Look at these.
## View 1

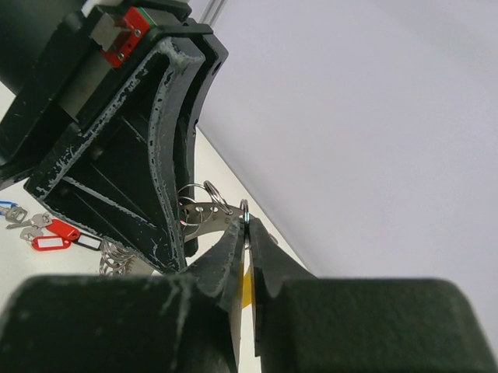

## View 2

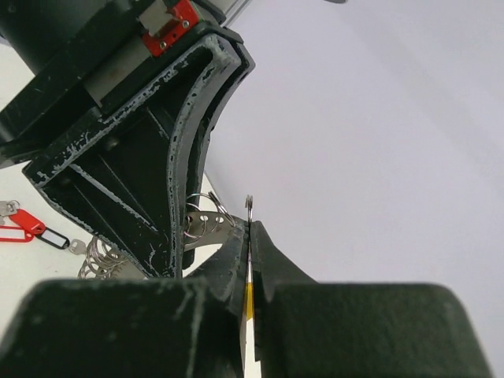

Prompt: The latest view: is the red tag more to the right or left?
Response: left

